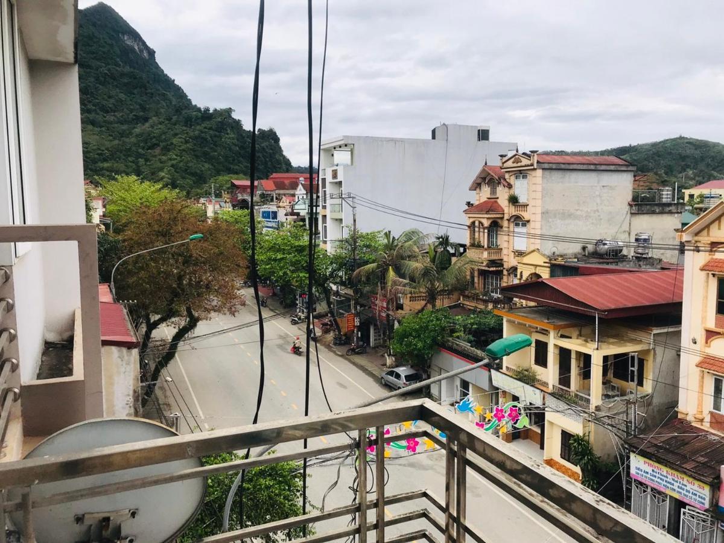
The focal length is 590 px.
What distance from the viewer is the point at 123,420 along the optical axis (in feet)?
7.60

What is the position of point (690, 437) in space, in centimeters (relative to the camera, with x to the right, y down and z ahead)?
(730, 368, 1316)

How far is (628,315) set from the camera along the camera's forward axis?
14.9m

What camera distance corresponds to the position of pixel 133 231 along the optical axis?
20.5 meters

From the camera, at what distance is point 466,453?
8.45 ft

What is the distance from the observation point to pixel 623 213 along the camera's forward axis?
902 inches

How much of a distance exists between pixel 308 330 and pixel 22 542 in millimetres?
2378

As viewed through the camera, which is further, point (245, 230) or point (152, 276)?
point (245, 230)

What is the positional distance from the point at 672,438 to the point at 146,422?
13.8m

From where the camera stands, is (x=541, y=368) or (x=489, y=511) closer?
(x=489, y=511)

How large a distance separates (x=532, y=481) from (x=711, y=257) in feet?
43.0

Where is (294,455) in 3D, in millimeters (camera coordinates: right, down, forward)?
(-291, 790, 2537)

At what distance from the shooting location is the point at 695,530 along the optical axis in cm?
1208

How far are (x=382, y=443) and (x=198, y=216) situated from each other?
2171 centimetres

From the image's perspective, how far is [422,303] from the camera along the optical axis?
26047mm

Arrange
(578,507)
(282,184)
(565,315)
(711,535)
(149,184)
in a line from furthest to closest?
1. (282,184)
2. (149,184)
3. (565,315)
4. (711,535)
5. (578,507)

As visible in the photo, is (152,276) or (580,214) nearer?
(152,276)

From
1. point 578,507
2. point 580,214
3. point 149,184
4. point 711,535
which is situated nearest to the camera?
point 578,507

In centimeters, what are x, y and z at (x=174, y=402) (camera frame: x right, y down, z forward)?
(-660, 461, 2080)

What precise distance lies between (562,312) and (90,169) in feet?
162

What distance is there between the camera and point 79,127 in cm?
533

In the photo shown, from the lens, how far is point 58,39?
4855 mm

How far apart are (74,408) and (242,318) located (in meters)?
32.5
